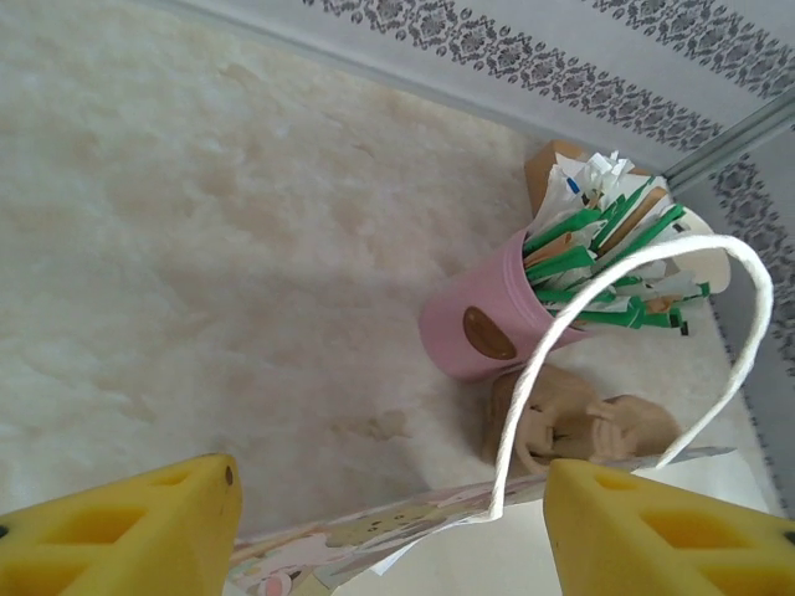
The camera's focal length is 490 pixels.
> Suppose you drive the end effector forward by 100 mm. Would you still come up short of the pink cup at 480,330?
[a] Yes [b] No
[a] Yes
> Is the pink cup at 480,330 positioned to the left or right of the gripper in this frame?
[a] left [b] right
[b] right
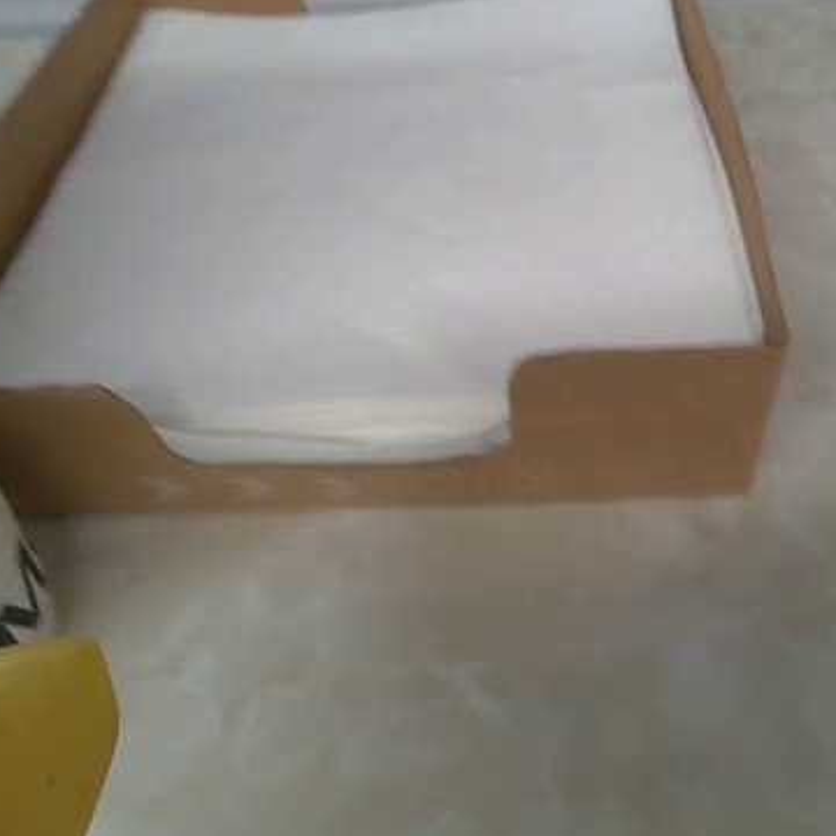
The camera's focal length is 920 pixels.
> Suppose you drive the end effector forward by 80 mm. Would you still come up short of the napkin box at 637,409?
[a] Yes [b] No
[a] Yes
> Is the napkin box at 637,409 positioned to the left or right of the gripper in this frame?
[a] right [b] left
[a] right
